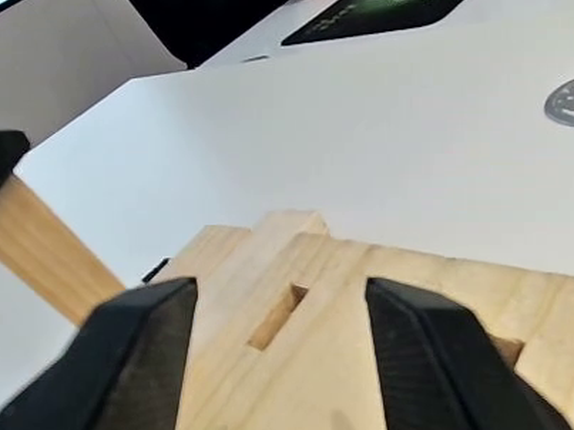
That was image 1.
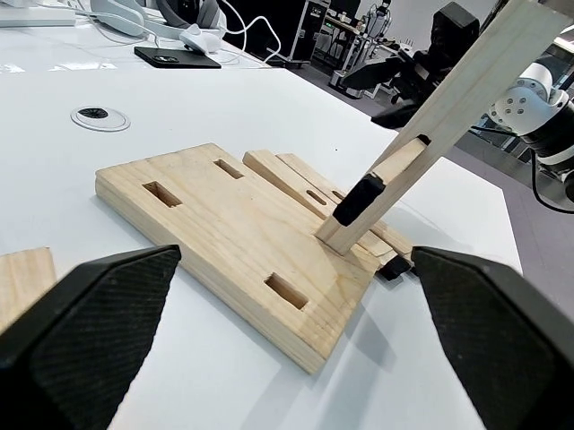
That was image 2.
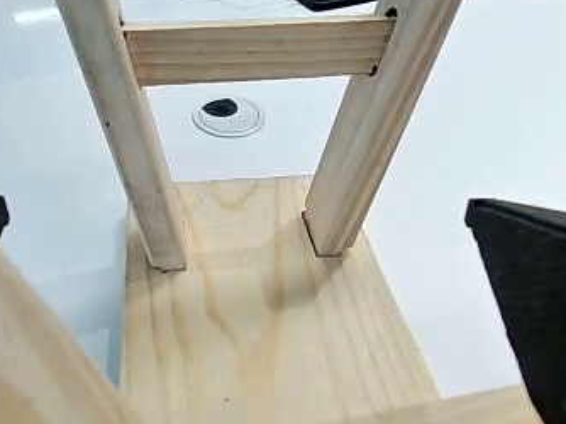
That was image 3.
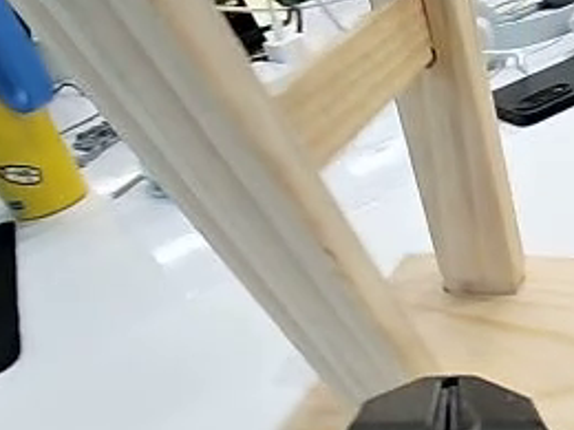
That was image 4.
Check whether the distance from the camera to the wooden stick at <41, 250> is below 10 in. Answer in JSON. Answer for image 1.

{"result": true}

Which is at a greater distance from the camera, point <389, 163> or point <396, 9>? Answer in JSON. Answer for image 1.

{"result": "point <396, 9>"}

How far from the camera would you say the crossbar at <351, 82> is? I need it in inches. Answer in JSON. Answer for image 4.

{"result_in": 7.6}

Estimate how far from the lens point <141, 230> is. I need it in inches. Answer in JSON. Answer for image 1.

{"result_in": 13.5}

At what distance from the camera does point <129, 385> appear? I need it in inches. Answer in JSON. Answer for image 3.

{"result_in": 7.8}

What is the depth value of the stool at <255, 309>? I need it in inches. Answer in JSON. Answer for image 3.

{"result_in": 9.0}

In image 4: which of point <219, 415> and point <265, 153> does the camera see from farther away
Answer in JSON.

{"result": "point <219, 415>"}

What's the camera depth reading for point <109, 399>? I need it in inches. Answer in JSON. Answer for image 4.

{"result_in": 14.4}

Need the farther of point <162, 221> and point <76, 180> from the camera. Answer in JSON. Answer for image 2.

{"result": "point <76, 180>"}

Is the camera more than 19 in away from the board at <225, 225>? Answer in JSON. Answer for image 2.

{"result": false}

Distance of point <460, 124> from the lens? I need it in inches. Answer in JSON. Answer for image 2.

{"result_in": 7.5}

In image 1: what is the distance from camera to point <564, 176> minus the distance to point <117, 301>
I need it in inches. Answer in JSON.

{"result_in": 5.6}

